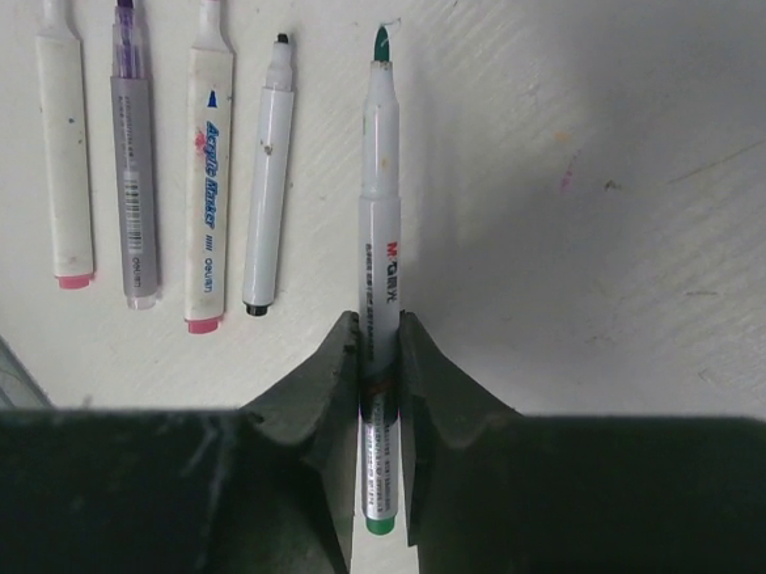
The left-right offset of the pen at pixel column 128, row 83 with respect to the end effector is 79 mm left.
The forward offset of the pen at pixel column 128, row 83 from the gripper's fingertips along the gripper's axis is 63 mm.
